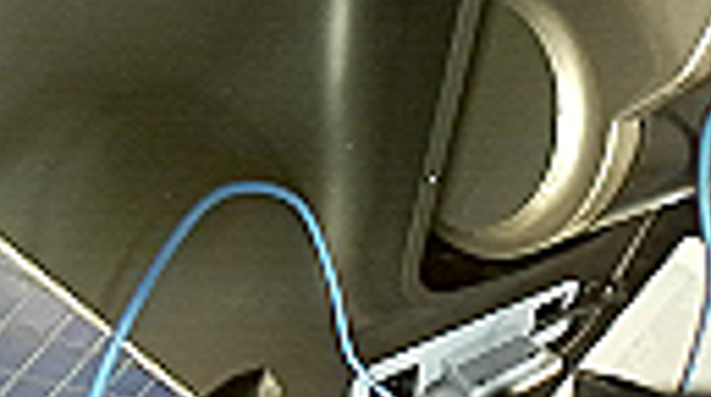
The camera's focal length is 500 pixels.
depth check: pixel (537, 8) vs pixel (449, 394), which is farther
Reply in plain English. Of the two, pixel (537, 8) and pixel (449, 394), the farther is pixel (449, 394).
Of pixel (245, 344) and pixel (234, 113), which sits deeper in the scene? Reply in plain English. Of pixel (245, 344) and pixel (234, 113), the camera is farther from pixel (245, 344).
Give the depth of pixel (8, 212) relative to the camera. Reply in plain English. The distance from the camera to pixel (8, 212) is 6.0 inches.
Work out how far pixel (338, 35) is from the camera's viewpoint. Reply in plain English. Measured from the camera, pixel (338, 35) is 7.7 inches away.
